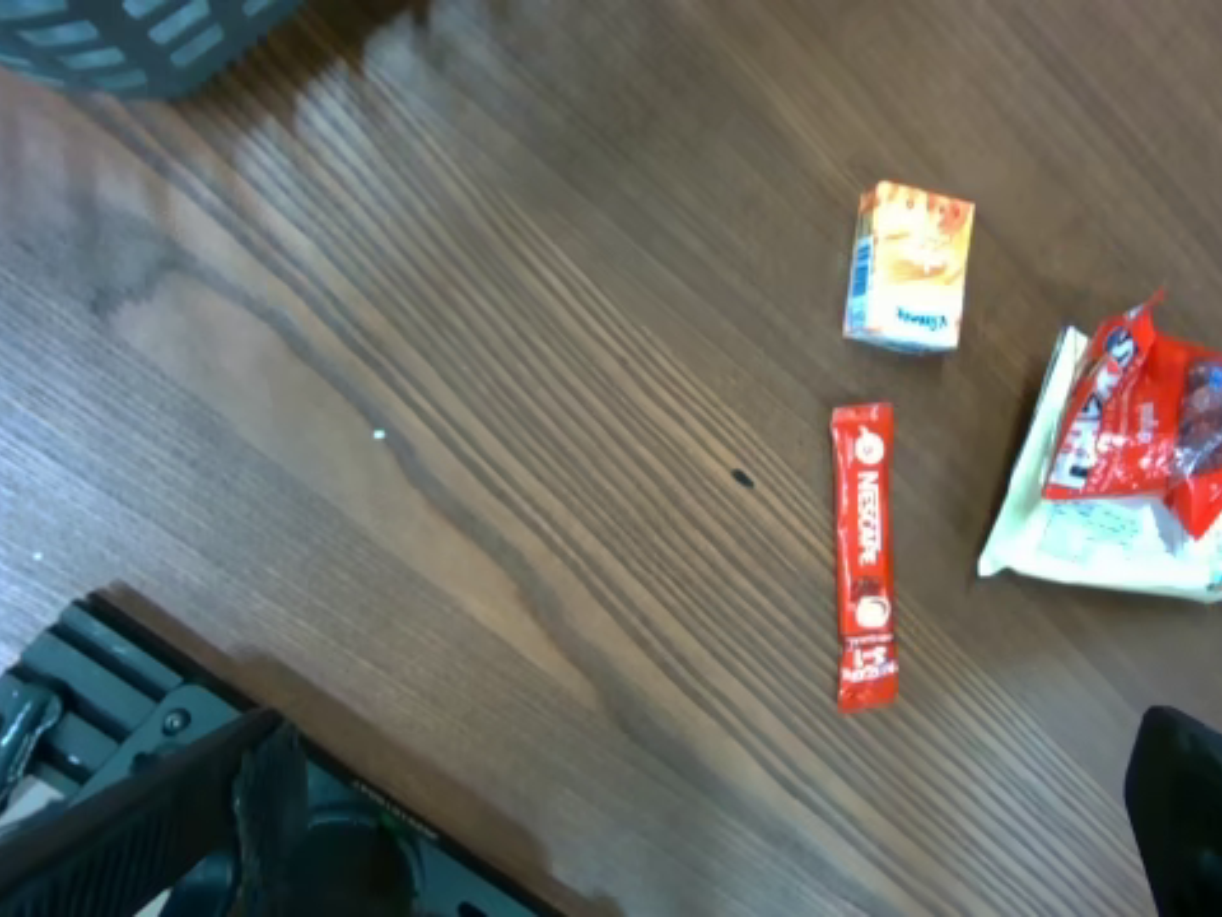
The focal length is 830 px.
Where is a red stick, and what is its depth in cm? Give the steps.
Pixel: (866, 559)
Endpoints: (861, 403), (867, 709)
Size in pixels = √((867 - 861)² + (709 - 403)²) = 306 px
True size ≈ 15.8 cm
Depth = focal length × true size / size in pixels = 830 × 15.8 / 306 = 42.9 cm
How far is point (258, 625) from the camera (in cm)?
34.7
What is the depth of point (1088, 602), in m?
0.470
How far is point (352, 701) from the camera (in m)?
0.359
